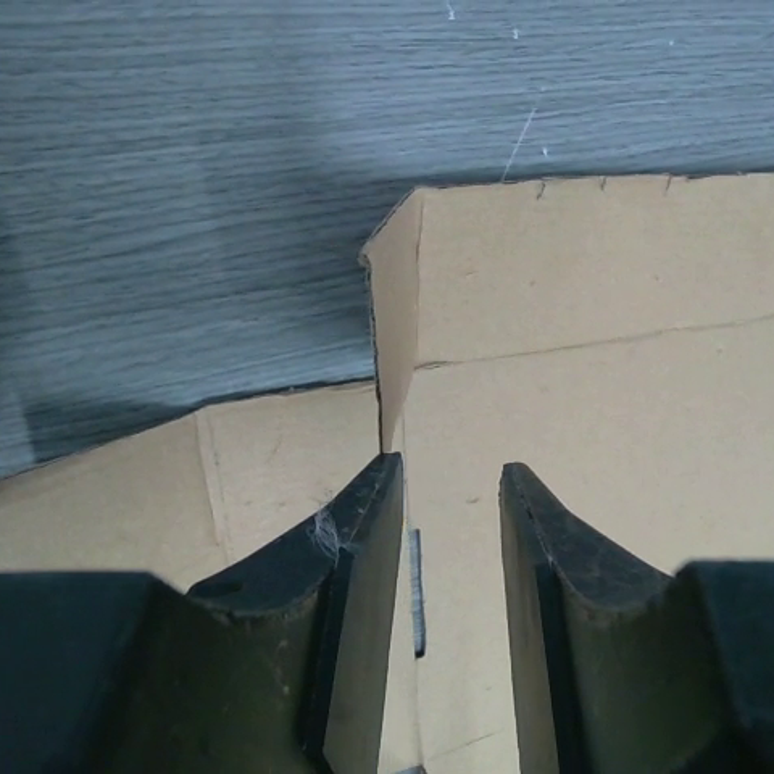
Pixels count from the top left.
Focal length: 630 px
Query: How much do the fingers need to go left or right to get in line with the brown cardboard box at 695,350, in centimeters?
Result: Close to 9.9 cm to the right.
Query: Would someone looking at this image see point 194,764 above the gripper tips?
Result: No.
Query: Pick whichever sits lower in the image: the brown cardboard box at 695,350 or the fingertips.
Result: In the image, the fingertips appear lower than the brown cardboard box at 695,350.
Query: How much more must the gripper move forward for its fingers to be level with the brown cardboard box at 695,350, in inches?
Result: Estimated 3.6 in.
